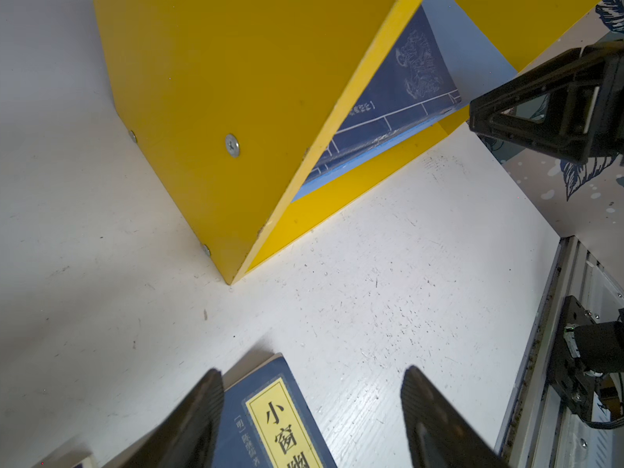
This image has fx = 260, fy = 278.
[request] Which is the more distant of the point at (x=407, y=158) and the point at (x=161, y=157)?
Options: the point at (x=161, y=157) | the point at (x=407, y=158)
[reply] the point at (x=407, y=158)
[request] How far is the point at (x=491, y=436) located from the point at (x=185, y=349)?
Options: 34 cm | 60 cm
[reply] 34 cm
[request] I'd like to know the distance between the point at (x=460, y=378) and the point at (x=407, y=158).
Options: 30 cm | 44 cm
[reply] 30 cm
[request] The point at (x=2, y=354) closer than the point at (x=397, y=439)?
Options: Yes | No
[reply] Yes
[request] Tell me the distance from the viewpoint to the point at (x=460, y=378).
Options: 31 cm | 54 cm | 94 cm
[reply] 31 cm
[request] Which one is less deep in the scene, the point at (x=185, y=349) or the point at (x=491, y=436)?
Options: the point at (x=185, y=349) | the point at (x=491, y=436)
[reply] the point at (x=185, y=349)
